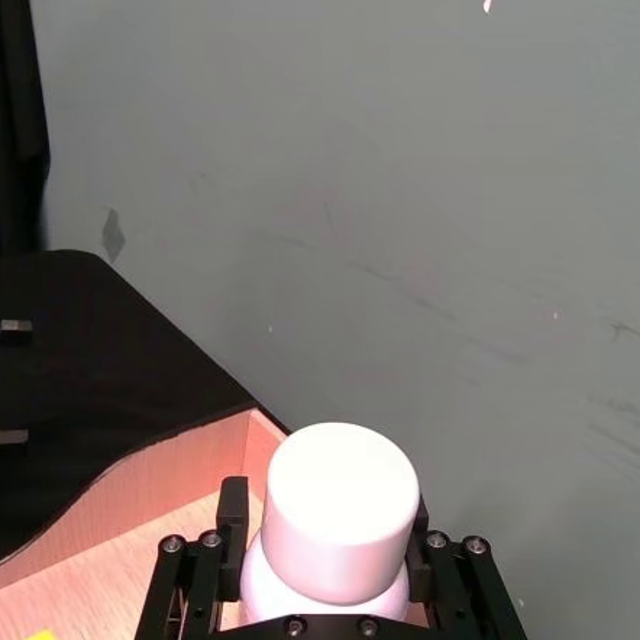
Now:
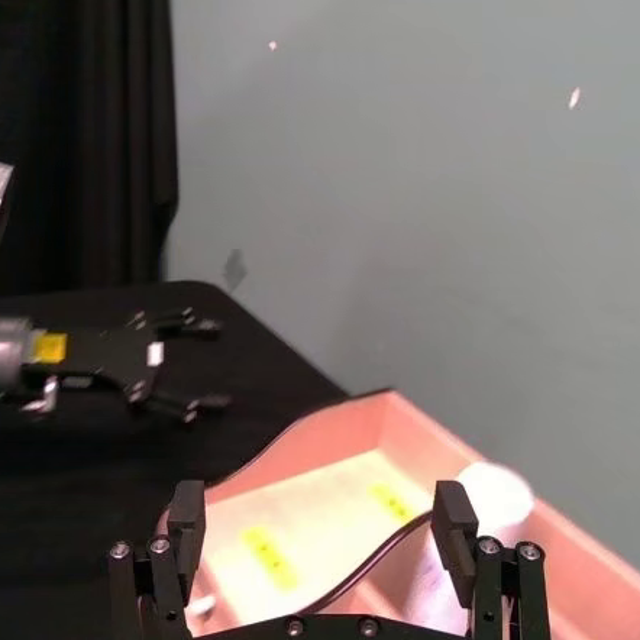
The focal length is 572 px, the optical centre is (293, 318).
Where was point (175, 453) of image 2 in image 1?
[2, 484]
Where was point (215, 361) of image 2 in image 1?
[77, 351]
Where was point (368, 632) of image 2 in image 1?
on the gripper
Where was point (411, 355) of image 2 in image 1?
[305, 339]
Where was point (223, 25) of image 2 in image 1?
out of view
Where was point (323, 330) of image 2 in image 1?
[209, 308]
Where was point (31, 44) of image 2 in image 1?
out of view
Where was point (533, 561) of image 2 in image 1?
on the gripper
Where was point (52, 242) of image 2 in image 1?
out of view
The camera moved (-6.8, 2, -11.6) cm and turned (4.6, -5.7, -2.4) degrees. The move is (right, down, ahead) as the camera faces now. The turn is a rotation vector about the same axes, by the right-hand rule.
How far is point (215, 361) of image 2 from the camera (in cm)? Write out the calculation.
Same point in image 1: (77, 351)
Lens distortion: small
With the camera's turn undone = (77, 351) rotated by (-4.6, 5.7, 2.4) degrees = (136, 388)
Disparity in x = 136 − 215 = -79 px
Pixels from centre = 136 − 293 = -157 px
Depth = (focal length × move right − pixels from centre × move ahead) / disparity = (572 × (-6.8) − (-157) × (-11.6)) / (-79) = (-3889.6 − 1821.2) / (-79) = -5710.8 / (-79) = 72.3 cm
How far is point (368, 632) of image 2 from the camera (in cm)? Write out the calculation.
Same point in image 1: it moves with the camera, so can't triangulate
Depth ≈ 10.4 cm
